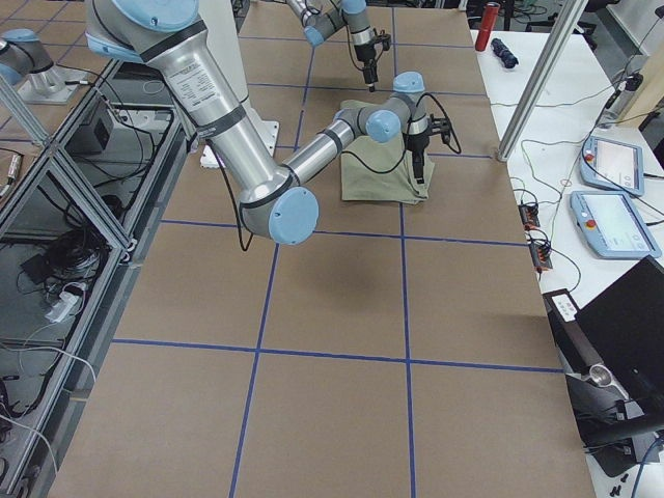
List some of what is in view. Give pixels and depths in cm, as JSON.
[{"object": "orange black connector block", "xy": [528, 212], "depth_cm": 138.1}, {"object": "black box under frame", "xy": [92, 137], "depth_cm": 244.9}, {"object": "aluminium frame post", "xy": [570, 17], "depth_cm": 102.0}, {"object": "black power adapter", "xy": [561, 306], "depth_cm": 113.7}, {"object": "aluminium side frame rail", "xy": [52, 452], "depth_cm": 161.9}, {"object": "folded navy umbrella", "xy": [503, 52], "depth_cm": 202.8}]
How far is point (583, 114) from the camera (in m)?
1.776
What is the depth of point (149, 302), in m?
1.102
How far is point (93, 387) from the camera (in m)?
0.970
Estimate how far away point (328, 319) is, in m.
1.072
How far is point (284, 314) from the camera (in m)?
1.085
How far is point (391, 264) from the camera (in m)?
1.182
